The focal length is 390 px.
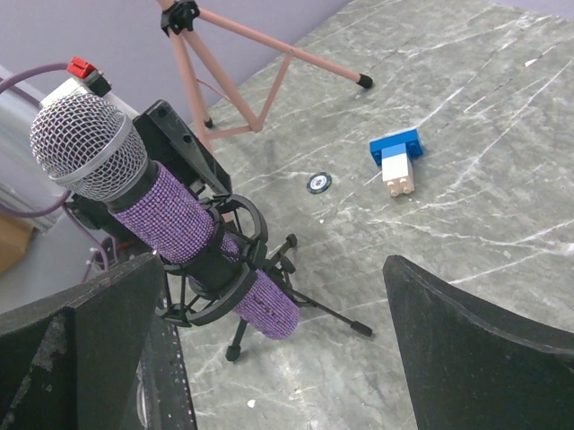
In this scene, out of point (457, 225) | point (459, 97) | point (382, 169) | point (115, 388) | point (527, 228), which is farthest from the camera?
point (459, 97)

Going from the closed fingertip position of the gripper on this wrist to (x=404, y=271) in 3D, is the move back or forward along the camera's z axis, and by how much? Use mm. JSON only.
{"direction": "back", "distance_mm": 23}

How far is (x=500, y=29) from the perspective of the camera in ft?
1.960

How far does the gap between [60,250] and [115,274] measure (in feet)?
2.845

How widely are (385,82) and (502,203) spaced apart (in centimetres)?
31.8

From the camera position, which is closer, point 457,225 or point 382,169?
point 457,225

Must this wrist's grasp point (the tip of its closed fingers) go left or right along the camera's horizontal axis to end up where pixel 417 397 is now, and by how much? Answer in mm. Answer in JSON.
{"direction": "right", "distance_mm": 45}

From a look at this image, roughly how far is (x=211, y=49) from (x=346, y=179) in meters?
0.514

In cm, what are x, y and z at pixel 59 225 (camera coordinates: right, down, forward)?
(-54.9, 2.5, 93.3)

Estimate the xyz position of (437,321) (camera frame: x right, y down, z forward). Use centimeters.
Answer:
(3.8, 2.7, 9.8)

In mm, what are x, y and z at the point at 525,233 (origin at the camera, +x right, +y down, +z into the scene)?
(244, 19, 397)

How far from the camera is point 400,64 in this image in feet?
2.175

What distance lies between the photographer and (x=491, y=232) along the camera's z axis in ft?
1.361

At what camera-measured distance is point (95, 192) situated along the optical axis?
0.752ft

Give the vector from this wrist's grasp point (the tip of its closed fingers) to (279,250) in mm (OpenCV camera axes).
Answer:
(-4, 29, 370)

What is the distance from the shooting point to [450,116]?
0.540m

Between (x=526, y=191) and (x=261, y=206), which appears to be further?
(x=261, y=206)

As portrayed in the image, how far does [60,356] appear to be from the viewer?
8.5cm

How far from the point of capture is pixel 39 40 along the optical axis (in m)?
0.749

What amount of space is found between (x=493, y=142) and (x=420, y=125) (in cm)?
10.8

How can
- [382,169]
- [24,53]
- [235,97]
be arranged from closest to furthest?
[382,169]
[235,97]
[24,53]

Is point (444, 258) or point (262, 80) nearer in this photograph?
point (444, 258)

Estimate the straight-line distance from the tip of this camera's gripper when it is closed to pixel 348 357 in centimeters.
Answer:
30.1

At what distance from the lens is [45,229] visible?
0.952 metres

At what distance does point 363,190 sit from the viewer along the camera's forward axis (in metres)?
0.537

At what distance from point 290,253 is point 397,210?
0.504ft

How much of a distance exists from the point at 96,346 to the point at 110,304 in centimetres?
1.2
